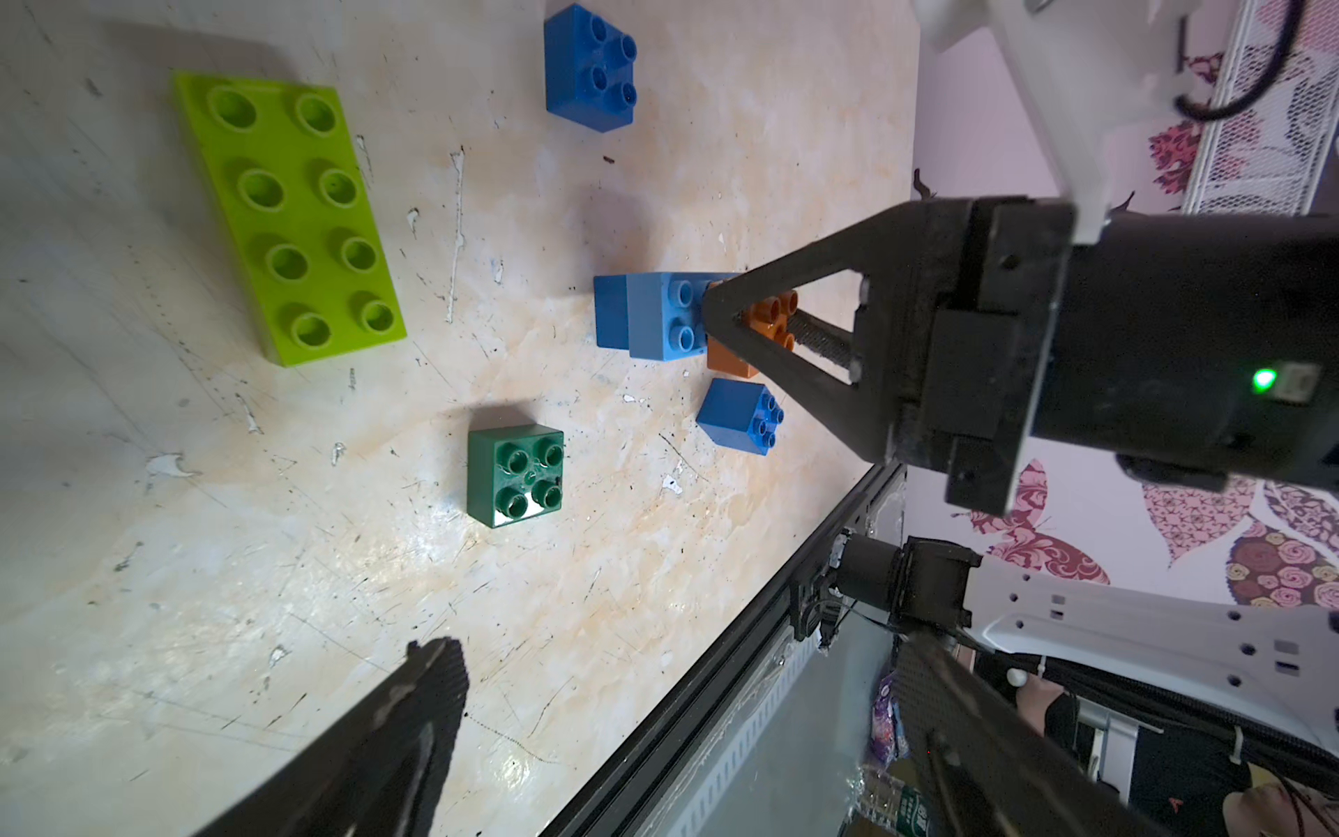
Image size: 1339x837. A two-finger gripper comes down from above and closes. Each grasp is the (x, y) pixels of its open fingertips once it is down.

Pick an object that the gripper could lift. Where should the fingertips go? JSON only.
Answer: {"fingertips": [[416, 488], [579, 459]]}

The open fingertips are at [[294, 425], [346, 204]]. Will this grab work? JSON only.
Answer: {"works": false, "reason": "finger_hits_object"}

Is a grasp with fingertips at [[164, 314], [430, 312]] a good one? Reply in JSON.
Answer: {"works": true}

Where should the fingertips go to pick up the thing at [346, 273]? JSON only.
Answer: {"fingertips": [[156, 242], [397, 225]]}

